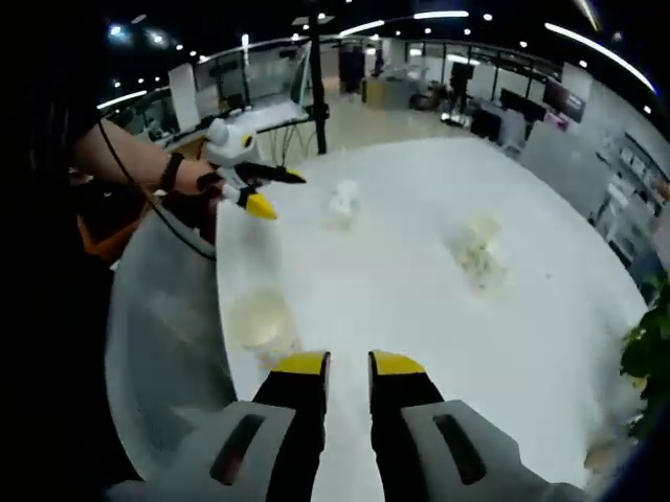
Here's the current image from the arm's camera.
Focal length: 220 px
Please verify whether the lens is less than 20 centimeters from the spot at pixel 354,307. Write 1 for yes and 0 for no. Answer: 0
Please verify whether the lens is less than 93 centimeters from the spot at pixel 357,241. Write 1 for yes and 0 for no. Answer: 1
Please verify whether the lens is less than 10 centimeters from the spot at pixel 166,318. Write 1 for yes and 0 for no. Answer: 0
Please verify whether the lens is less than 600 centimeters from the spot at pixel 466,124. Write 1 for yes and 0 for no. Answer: 1
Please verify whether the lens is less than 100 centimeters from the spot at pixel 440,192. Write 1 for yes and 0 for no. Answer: 1
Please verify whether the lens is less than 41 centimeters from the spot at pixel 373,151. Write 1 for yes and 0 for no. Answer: 0
